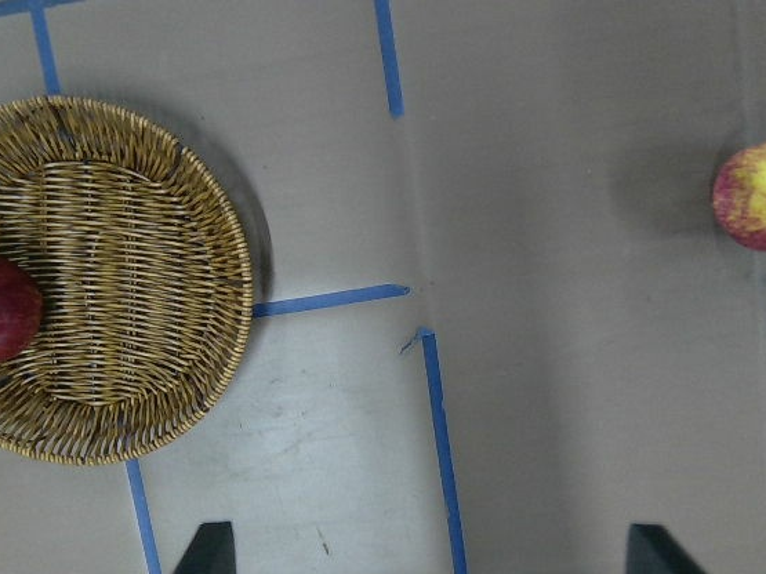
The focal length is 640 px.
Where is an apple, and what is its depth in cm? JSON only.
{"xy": [757, 189], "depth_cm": 38.7}
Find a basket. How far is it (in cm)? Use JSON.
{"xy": [71, 186], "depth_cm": 43.6}
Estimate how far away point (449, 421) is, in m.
0.469
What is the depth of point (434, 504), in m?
0.479
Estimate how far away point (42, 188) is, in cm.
43.6
